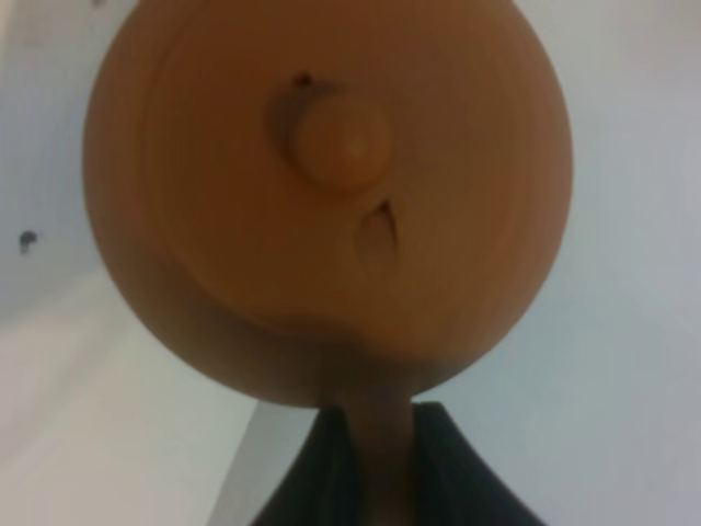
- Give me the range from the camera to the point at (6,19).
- 6.3 in
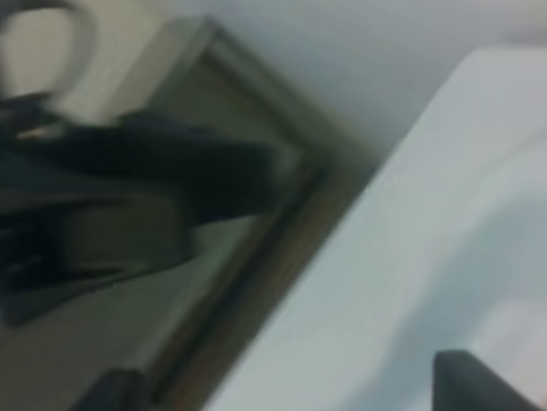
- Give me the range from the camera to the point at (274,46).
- 35.3 in
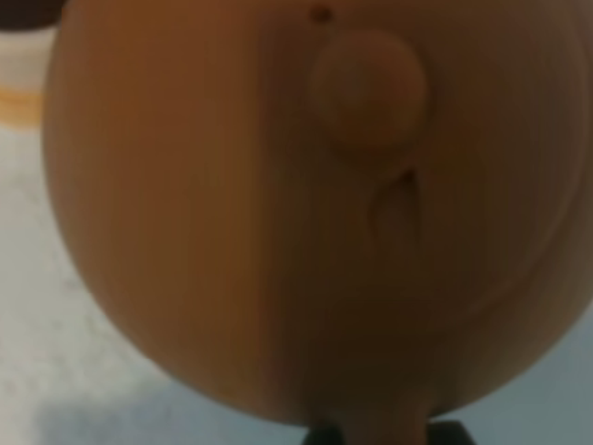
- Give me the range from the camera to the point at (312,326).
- 4.7 in
